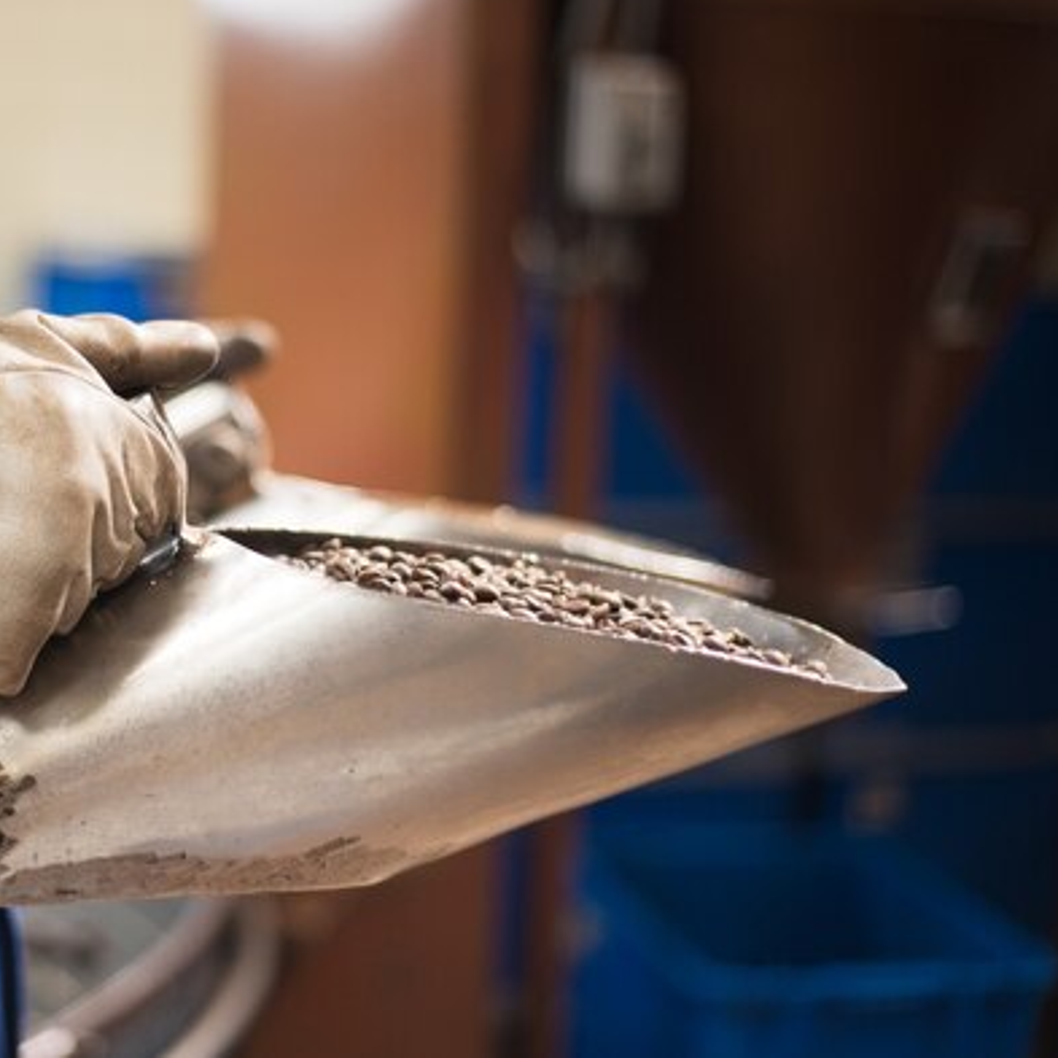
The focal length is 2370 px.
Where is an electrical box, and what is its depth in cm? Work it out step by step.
Location: (623, 135)
Endpoints: (623, 214), (625, 55)
Span in pixels = √((625 - 623)² + (214 - 55)²) = 159 px
True span ≈ 13.9 cm
Depth = focal length × true span / span in pixels = 2370 × 13.9 / 159 = 207.2 cm
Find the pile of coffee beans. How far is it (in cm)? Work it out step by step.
Location: (534, 598)
Endpoints: (292, 555), (825, 668)
Span in pixels = √((825 - 292)² + (668 - 555)²) = 545 px
True span ≈ 27.2 cm
Depth = focal length × true span / span in pixels = 2370 × 27.2 / 545 = 118.3 cm
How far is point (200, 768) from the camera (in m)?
1.097
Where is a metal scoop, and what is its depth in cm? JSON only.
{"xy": [324, 725], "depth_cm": 109.4}
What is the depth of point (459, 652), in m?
1.083
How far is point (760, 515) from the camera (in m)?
2.282
